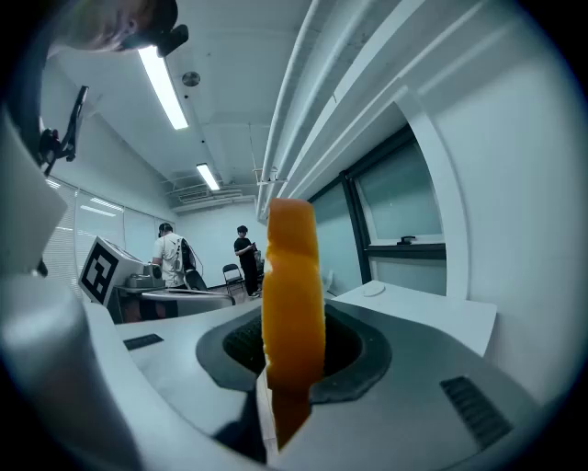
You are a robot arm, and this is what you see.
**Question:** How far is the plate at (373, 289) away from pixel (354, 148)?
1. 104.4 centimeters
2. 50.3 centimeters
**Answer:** 1. 104.4 centimeters

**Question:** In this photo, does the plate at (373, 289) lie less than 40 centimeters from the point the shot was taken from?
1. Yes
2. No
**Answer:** 2. No

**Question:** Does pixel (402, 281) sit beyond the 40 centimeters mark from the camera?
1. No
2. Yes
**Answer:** 2. Yes

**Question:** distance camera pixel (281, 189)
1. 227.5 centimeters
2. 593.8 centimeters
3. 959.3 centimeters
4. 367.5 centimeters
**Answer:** 1. 227.5 centimeters

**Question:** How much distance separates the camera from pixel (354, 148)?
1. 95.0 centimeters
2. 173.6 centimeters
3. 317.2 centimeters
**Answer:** 1. 95.0 centimeters

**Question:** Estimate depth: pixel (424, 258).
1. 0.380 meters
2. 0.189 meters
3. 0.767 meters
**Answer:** 3. 0.767 meters

